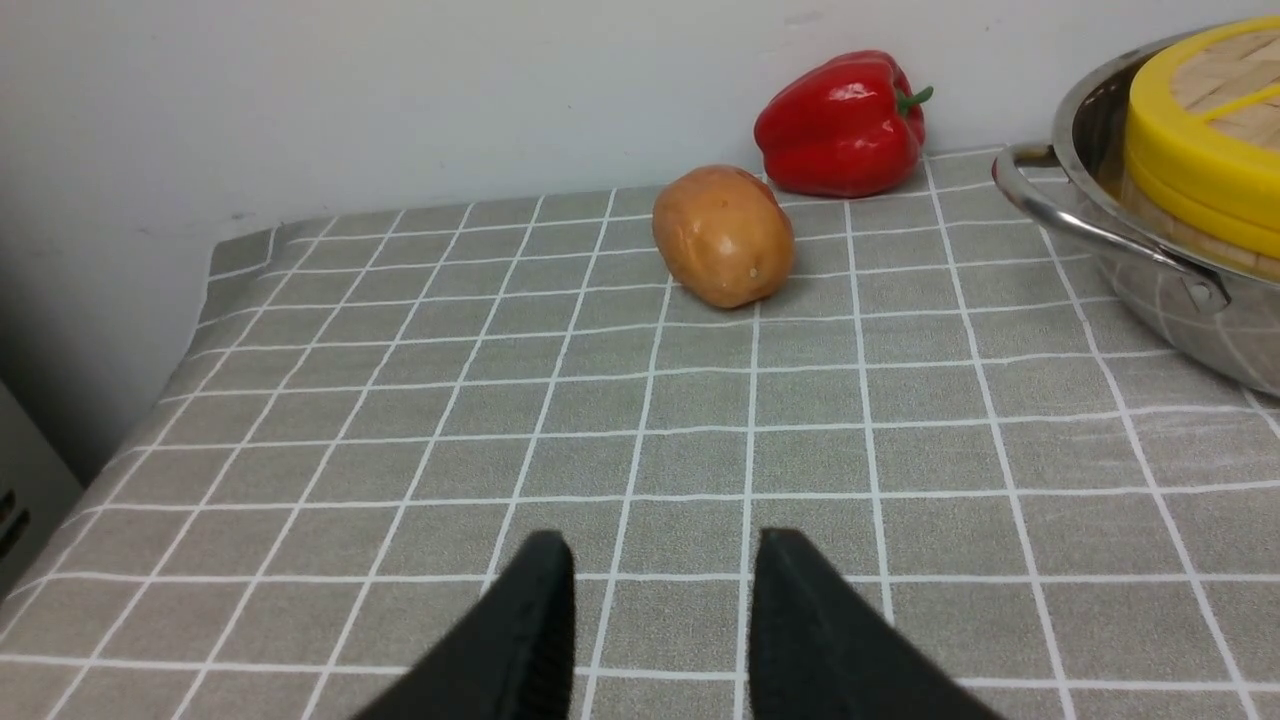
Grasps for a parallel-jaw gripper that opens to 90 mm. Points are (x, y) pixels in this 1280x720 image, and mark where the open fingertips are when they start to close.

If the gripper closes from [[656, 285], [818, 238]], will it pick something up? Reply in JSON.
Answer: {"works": true}

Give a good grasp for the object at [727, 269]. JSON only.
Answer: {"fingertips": [[636, 257], [809, 231]]}

